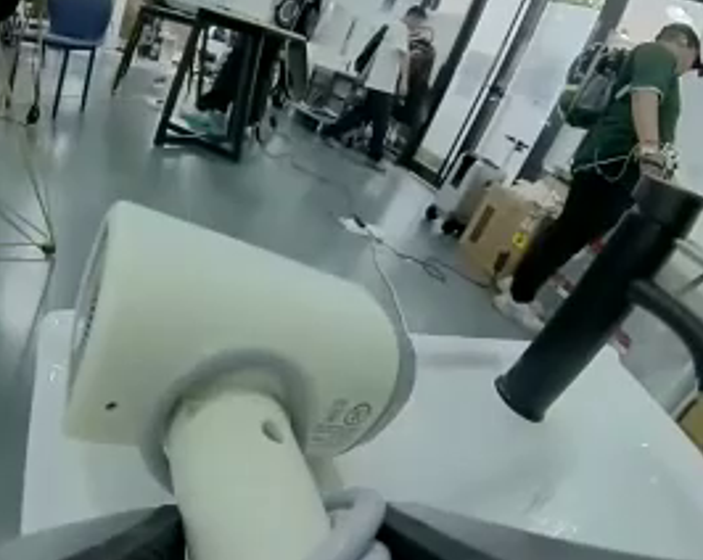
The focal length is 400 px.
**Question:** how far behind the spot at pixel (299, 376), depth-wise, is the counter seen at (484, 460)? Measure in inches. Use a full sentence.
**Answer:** From the viewpoint, the counter seen at (484, 460) is farther than the spot at pixel (299, 376) by approximately 4.1 inches.

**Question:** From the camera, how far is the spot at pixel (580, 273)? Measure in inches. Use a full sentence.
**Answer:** The distance between the lens and the spot at pixel (580, 273) is 84.0 inches.

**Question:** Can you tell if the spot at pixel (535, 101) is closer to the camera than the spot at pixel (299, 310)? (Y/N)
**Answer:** N

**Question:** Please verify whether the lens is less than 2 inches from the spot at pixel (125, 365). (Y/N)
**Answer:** N

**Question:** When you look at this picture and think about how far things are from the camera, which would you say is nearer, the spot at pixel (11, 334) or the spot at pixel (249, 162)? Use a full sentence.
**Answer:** Of the spot at pixel (11, 334) and the spot at pixel (249, 162), the shallower in depth is the spot at pixel (11, 334).

